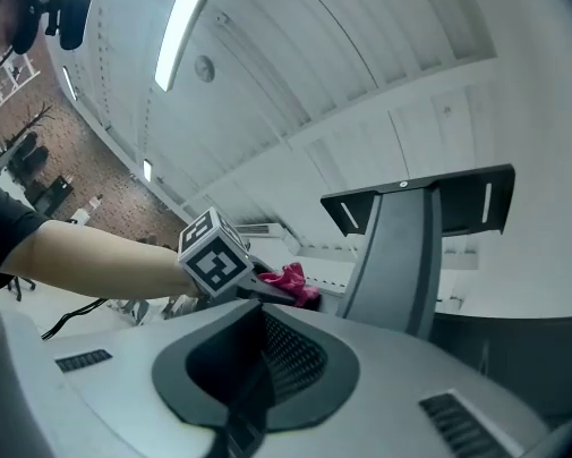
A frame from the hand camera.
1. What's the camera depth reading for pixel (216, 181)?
7.5 ft.
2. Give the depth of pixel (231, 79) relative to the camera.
3.4 ft.
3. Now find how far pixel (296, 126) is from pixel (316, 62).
1.6 ft.
